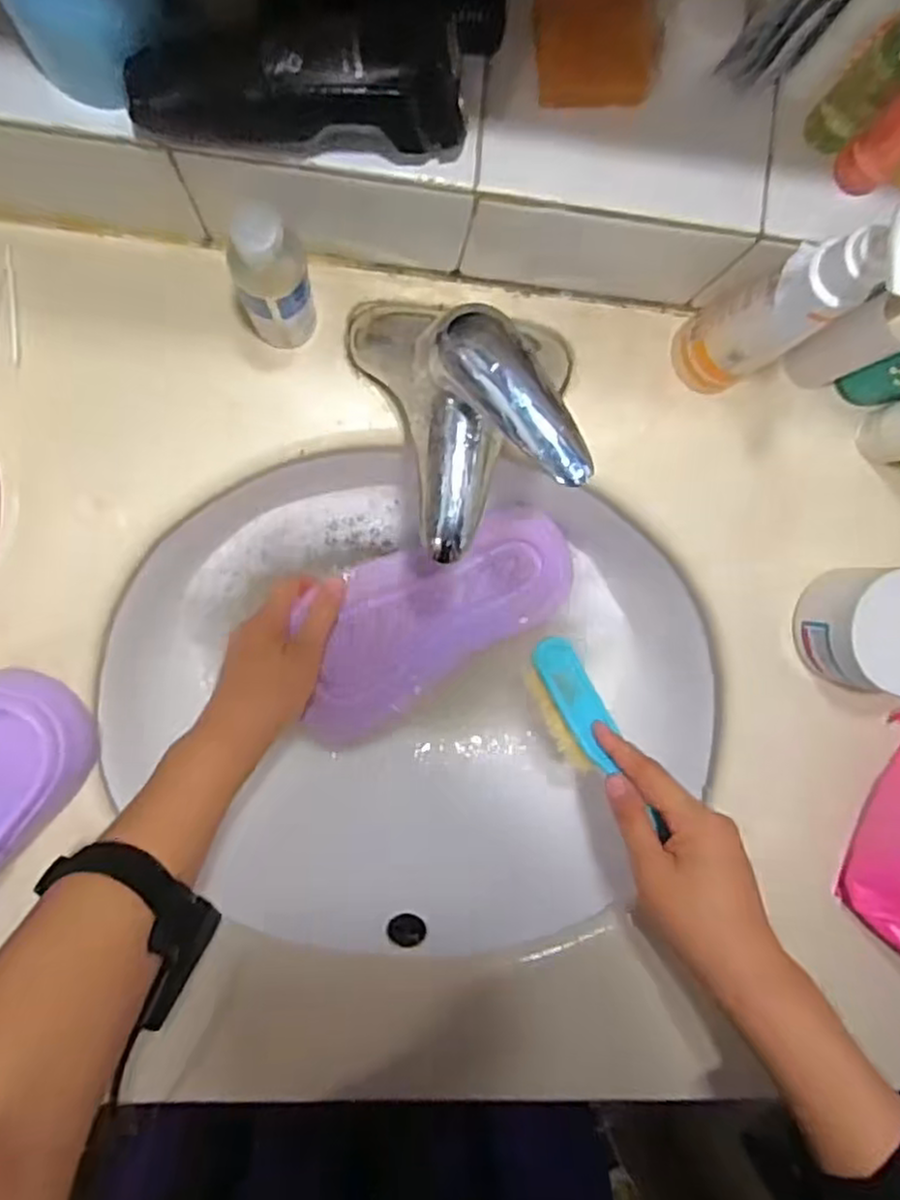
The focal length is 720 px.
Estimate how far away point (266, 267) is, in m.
0.369
